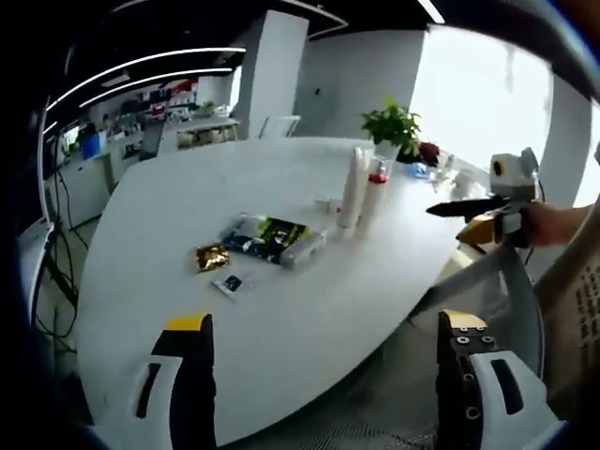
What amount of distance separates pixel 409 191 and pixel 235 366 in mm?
743

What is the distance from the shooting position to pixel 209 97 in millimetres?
4209

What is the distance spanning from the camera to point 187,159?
0.701 metres

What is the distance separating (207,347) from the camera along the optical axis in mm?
69

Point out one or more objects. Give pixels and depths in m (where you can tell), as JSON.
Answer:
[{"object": "thick white pillar", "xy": [273, 70], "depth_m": 1.997}, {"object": "potted green plant", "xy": [391, 127], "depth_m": 0.921}, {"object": "broad white desk", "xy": [188, 197], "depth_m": 0.444}, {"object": "big window", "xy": [477, 94]}]

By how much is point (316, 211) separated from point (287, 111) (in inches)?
109.53

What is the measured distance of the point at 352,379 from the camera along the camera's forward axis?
182 millimetres

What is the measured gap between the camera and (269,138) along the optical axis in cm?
114.1

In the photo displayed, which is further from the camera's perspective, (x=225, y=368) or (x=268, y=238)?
(x=268, y=238)

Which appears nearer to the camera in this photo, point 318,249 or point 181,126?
point 318,249

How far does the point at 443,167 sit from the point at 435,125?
82.8 cm

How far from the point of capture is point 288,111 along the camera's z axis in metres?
2.583

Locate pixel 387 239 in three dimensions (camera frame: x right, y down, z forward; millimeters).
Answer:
(149, 20, 415)

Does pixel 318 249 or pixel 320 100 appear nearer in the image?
pixel 318 249

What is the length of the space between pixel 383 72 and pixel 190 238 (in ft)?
9.323

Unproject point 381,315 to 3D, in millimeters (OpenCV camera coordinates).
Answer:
(89, 122, 258)

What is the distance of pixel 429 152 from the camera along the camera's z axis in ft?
4.147

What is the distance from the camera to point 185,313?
0.207 meters
